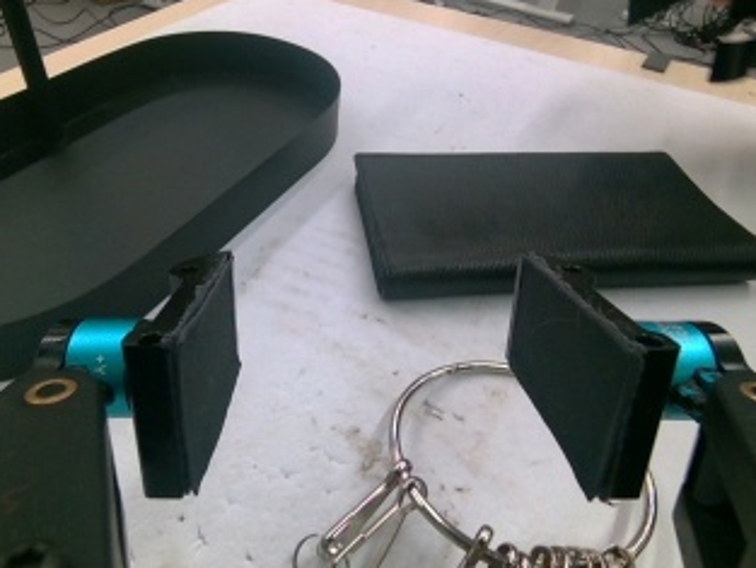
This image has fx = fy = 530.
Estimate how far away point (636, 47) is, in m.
2.23
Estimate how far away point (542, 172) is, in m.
0.28
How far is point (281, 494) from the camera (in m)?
0.17
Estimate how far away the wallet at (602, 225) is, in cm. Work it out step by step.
Actual span ≈ 18.9 cm
Endpoints: (363, 225), (740, 225)
Span in the image = 740 - 363 = 377 px
Depth = focal length · actual span / span in the image = 530 · 18.9 / 377 = 26.6 cm
